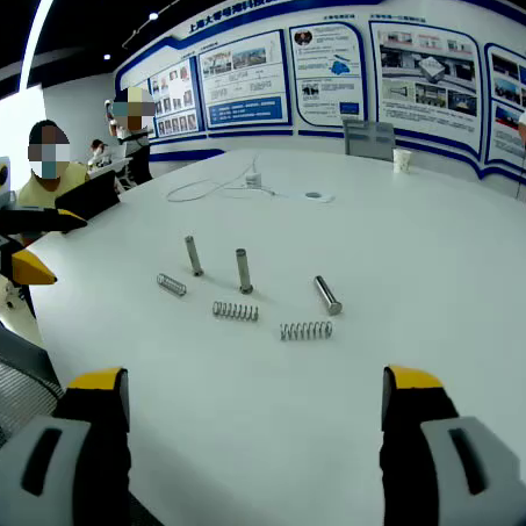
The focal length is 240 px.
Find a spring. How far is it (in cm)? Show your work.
Position in the image: (240, 311)
Opposite edges: (213, 308), (258, 314)
Span in the image = √((258 − 213)² + (314 − 308)²) = 45 px
True span ≈ 5.1 cm
Distance from the camera = focal length × true span / span in the image = 240 × 5.1 / 45 = 27.2 cm
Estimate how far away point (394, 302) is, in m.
0.255
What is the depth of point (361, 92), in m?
1.604
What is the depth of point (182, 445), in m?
0.145
